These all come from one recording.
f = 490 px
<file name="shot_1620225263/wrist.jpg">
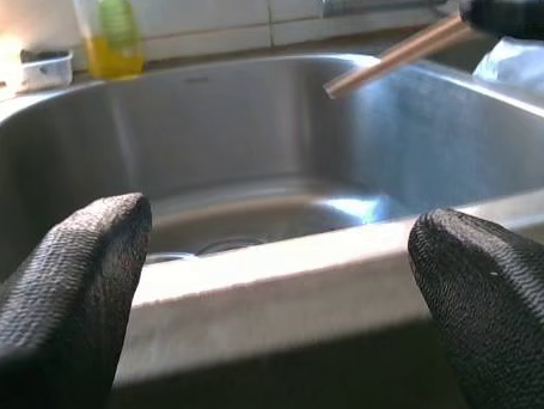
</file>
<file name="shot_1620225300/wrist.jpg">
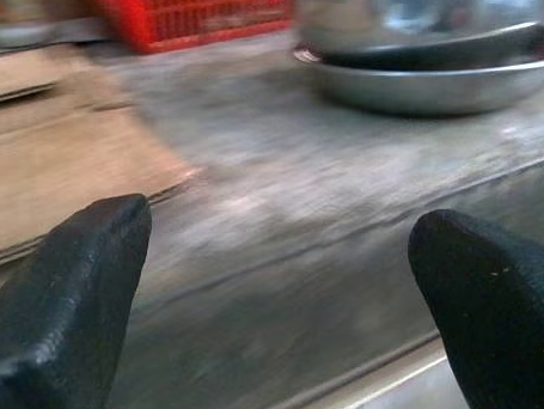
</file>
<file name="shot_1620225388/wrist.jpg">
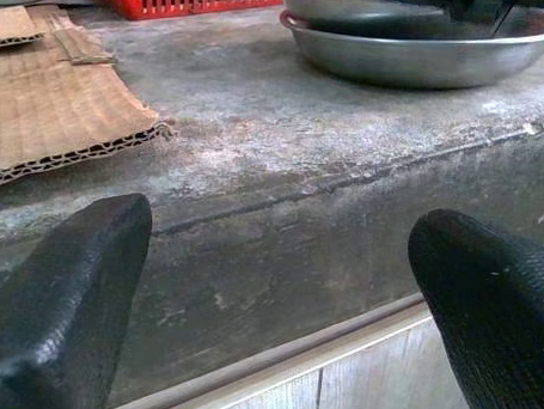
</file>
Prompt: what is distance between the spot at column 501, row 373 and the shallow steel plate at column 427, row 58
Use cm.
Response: The distance is about 18.3 centimeters.

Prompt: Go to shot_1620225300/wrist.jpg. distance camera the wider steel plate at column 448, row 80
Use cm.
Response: Around 22.8 centimeters.

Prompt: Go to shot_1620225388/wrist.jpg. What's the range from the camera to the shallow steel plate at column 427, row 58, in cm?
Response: About 22.5 centimeters from the camera.

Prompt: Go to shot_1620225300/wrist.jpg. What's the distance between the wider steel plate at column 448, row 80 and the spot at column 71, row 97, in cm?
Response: Close to 23.5 centimeters.

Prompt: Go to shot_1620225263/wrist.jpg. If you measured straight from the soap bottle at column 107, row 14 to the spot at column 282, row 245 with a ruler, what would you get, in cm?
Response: About 45.3 centimeters.

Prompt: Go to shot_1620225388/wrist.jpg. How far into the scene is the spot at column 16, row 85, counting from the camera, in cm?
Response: It's 24.6 centimeters away.

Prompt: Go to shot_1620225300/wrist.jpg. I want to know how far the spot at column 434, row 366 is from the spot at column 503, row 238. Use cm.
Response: I'd say 18.8 centimeters.

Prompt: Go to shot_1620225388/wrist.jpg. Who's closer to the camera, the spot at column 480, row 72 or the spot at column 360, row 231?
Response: The spot at column 360, row 231 sits closer.

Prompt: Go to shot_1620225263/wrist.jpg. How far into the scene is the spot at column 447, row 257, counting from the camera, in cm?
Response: About 9.0 centimeters from the camera.

